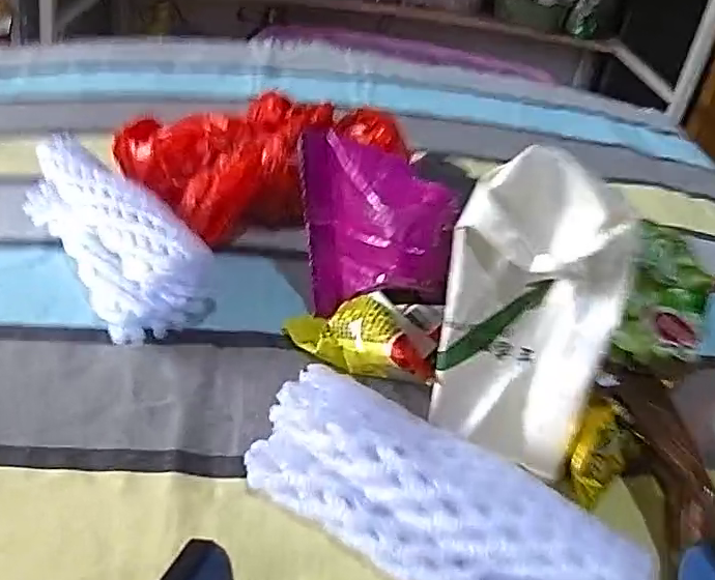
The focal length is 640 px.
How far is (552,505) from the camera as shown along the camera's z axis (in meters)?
0.139

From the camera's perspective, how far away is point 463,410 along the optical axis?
0.591 ft

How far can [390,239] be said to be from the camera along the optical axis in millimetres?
197

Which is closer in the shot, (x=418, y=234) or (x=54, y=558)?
(x=54, y=558)

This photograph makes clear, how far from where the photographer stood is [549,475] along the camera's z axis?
171 mm

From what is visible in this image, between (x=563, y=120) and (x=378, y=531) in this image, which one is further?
(x=563, y=120)

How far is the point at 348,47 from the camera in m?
1.049

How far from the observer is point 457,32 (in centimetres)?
115.5

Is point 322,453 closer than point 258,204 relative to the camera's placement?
Yes

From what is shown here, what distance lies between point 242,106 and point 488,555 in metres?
0.299

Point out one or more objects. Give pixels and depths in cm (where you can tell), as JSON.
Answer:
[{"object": "cream paper bag", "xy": [536, 302], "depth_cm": 16.7}, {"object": "white foam net", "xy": [453, 520]}, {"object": "red bag", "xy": [225, 157], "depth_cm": 24.5}, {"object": "purple wrapper", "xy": [370, 220], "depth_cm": 19.9}]

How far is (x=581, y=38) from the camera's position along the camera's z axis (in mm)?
1122

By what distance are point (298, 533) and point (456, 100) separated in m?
0.324

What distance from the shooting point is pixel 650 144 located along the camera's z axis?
0.419m

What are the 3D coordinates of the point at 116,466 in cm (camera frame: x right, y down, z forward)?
(-7.0, 4.8, 16.9)

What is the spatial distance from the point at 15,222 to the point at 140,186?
75 millimetres

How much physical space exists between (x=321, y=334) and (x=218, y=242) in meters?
0.070

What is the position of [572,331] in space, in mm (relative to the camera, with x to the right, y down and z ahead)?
(57, 11, 162)
